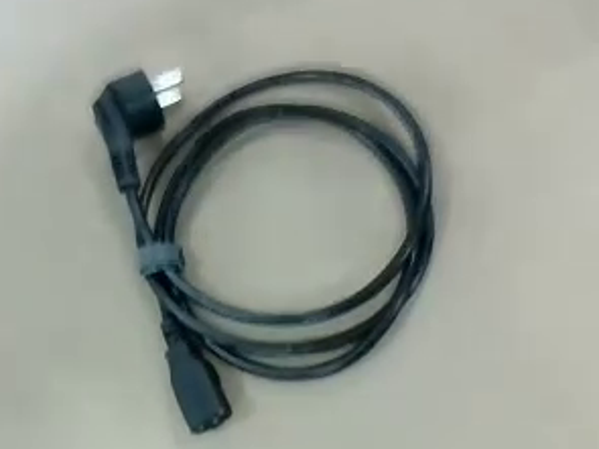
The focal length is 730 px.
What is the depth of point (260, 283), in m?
0.372
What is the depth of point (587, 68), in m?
0.339
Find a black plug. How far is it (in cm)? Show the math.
Location: (132, 106)
Endpoints: (94, 104), (155, 132)
Size in the image = √((155 − 94)² + (132 − 104)²) = 67 px
True size ≈ 3.7 cm
Distance = focal length × true size / size in the image = 730 × 3.7 / 67 = 40.3 cm
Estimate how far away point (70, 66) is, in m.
0.440
